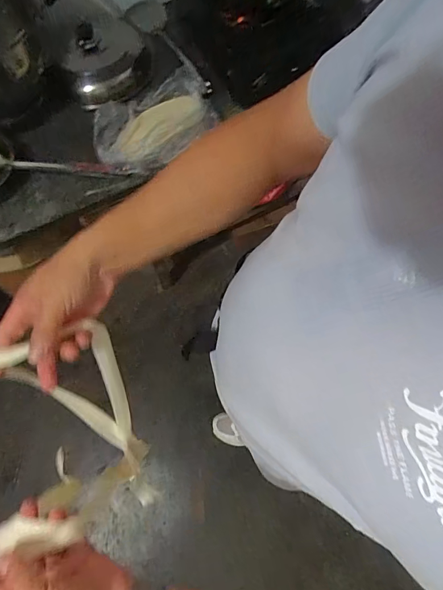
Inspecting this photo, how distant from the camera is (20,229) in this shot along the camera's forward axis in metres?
0.787

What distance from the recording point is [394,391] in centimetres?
21.1

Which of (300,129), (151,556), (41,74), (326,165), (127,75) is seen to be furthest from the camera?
(151,556)

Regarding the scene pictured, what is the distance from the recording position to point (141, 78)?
2.838 feet

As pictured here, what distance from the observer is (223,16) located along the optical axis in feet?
2.744

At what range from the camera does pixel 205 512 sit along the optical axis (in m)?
1.323

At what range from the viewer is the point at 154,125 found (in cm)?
82.3

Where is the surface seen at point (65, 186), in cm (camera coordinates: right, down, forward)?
(-34.0, -23.7, 80.4)

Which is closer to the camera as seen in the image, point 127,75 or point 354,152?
point 354,152

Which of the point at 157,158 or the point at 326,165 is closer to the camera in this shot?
the point at 326,165

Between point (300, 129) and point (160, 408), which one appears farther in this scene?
point (160, 408)

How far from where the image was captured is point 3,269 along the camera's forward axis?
0.954 meters

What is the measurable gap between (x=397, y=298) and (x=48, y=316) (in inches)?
11.55

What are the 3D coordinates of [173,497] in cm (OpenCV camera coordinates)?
(-16.6, 68.3, 128.6)

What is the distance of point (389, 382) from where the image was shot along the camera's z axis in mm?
214

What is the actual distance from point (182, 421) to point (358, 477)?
118.1 cm

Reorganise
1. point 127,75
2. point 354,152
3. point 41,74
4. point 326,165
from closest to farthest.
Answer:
point 354,152 → point 326,165 → point 41,74 → point 127,75

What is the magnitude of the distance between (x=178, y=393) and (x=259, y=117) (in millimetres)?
1151

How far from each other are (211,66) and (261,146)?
72.4 cm

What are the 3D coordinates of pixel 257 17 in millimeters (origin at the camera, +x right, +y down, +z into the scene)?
(83, -649, 882)

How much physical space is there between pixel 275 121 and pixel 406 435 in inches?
11.25

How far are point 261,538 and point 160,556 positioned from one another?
1.183 feet

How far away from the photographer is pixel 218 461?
1.384 meters
